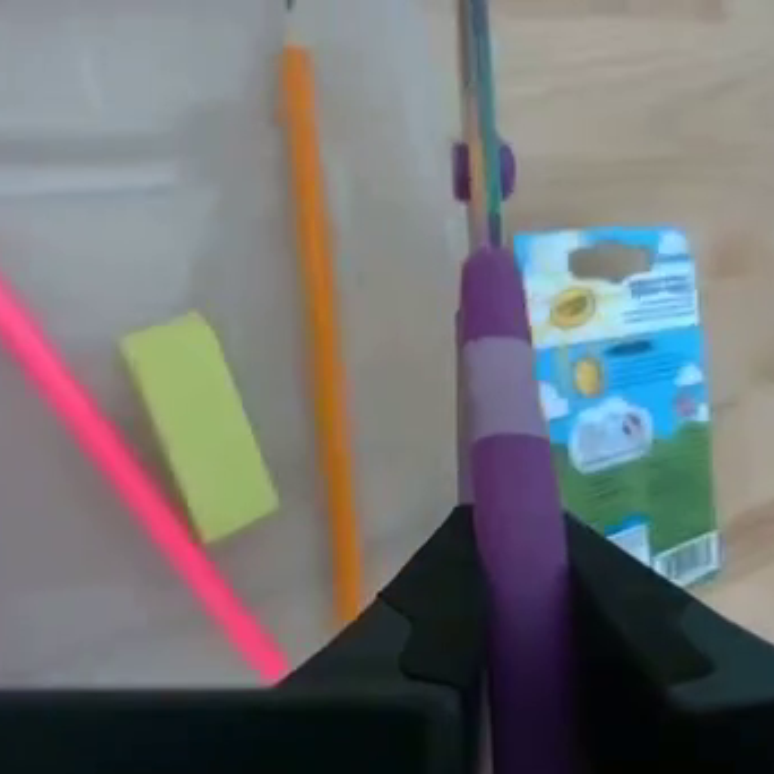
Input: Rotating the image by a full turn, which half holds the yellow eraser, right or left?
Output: Left.
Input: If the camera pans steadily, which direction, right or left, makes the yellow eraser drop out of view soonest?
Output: Right.
